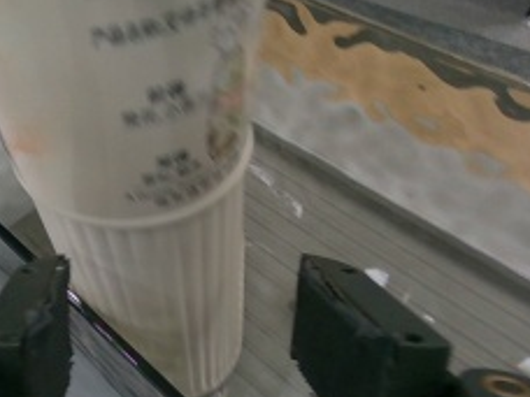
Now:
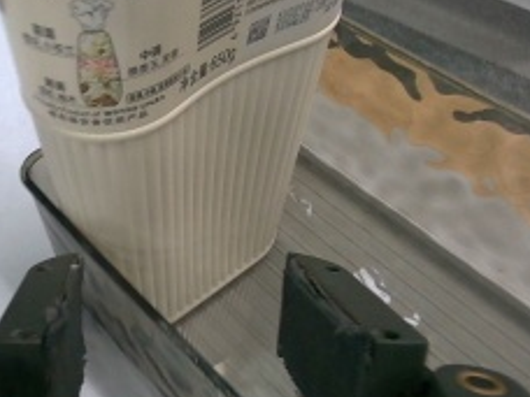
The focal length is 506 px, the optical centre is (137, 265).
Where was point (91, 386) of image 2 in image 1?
hidden
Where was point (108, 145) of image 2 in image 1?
moved
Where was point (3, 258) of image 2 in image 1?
out of view
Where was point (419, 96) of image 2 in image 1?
[309, 26]
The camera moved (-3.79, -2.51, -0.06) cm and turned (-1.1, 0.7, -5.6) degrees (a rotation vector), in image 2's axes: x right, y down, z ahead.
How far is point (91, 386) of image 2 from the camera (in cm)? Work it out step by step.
Same point in image 1: hidden, so can't triangulate
Depth ≈ 21.2 cm
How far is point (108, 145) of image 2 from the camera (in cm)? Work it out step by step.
Same point in image 1: it moved, so can't triangulate
Depth ≈ 12.8 cm
